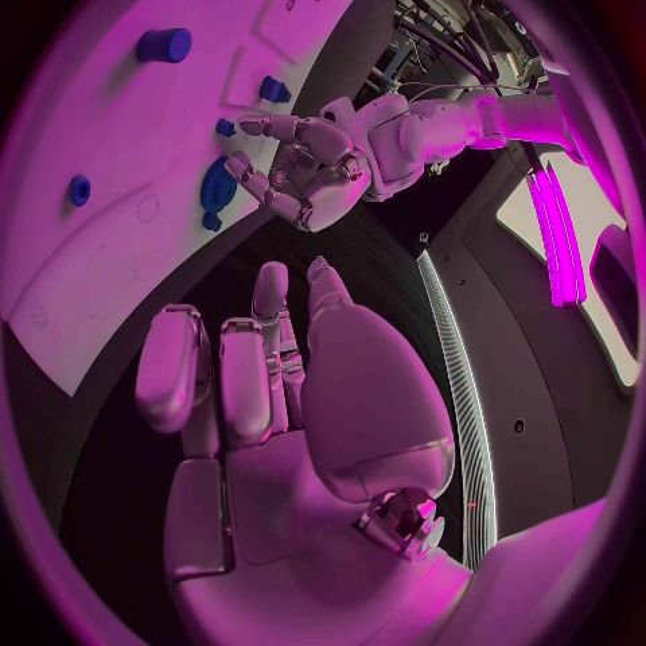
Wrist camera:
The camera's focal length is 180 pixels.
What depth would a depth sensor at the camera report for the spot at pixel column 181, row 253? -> 17.9 cm
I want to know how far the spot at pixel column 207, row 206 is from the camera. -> 17.8 cm
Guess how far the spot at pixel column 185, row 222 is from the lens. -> 16.4 cm
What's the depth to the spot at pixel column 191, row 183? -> 14.4 cm
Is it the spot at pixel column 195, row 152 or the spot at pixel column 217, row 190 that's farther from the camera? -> the spot at pixel column 217, row 190
